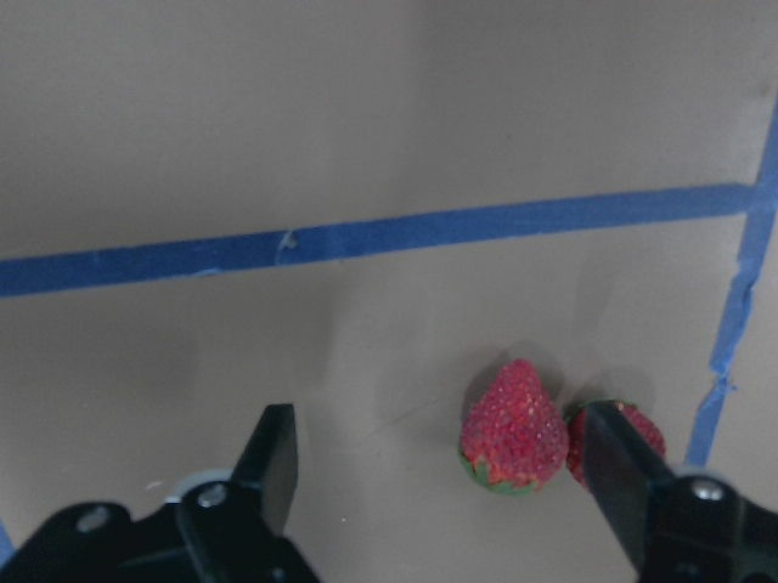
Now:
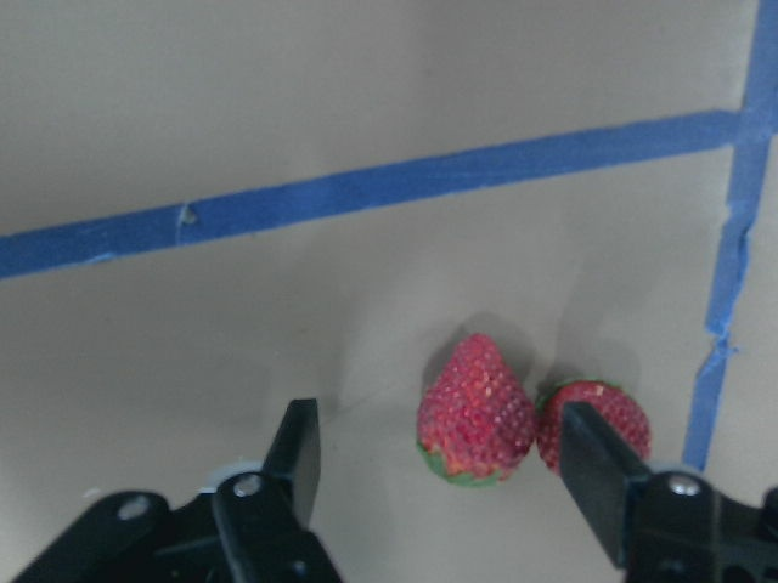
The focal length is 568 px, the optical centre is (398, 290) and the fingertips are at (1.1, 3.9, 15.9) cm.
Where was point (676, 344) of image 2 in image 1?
[684, 379]
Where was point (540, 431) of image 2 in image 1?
[571, 448]
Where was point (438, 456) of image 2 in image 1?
[482, 466]
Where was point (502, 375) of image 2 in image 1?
[542, 397]
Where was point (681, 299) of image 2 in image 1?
[692, 340]
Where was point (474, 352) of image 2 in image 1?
[518, 376]
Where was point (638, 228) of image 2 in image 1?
[663, 277]
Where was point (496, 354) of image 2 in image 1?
[537, 378]
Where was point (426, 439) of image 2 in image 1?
[471, 451]
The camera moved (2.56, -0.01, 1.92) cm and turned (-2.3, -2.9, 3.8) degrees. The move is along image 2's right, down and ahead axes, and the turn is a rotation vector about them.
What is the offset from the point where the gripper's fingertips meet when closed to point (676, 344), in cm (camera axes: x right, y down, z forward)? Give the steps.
In image 1: (684, 379)
Lens distortion: small
With the camera's turn undone = (684, 379) rotated by (2.3, 2.9, -3.8) degrees = (724, 337)
Disparity in x = 724 − 676 = 48 px
Pixels from centre = 724 − 398 = 326 px
Depth = (focal length × move right − pixels from centre × move ahead) ÷ disparity = (568 × 2.56 − 326 × 1.92) ÷ 48 = (1454.08 − 625.92) ÷ 48 = 828.16 ÷ 48 = 17.3 cm
Right of the camera = (x − centre x) × depth ÷ focal length = (676 − 398) × 17.3 ÷ 568 = 8.5 cm
Down from the camera = (y − centre y) × depth ÷ focal length = (344 − 290) × 17.3 ÷ 568 = 1.6 cm
From the fingertips = (right, down, depth) − fingertips = (8.5, 1.6, 17.3) − (1.1, 3.9, 15.9) = (7.4, -2.3, 1.4) cm
Between the fingers? no
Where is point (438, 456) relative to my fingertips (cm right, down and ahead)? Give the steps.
In image 1: (482, 466)
Lens distortion: small
With the camera's turn undone = (482, 466) rotated by (2.3, 2.9, -3.8) degrees = (521, 436)
Disparity in x = 521 − 438 = 83 px
Pixels from centre = 521 − 398 = 123 px
Depth = (focal length × move right − pixels from centre × move ahead) ÷ disparity = (568 × 2.56 − 123 × 1.92) ÷ 83 = (1454.08 − 236.16) ÷ 83 = 1217.92 ÷ 83 = 14.7 cm
Right of the camera = (x − centre x) × depth ÷ focal length = (438 − 398) × 14.7 ÷ 568 = 1.0 cm
Down from the camera = (y − centre y) × depth ÷ focal length = (456 − 290) × 14.7 ÷ 568 = 4.3 cm
From the fingertips = (right, down, depth) − fingertips = (1.0, 4.3, 14.7) − (1.1, 3.9, 15.9) = (-0.1, 0.4, -1.2) cm
Between the fingers? yes
